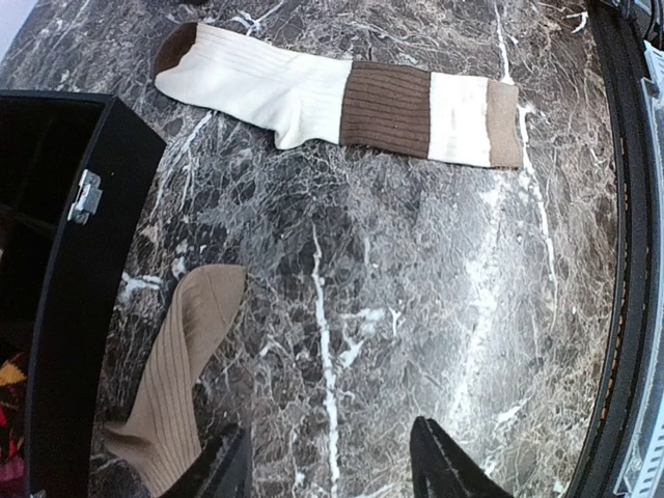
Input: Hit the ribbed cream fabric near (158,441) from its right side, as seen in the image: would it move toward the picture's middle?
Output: no
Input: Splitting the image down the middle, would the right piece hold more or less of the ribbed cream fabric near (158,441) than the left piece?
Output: less
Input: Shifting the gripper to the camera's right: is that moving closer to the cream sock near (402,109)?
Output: yes
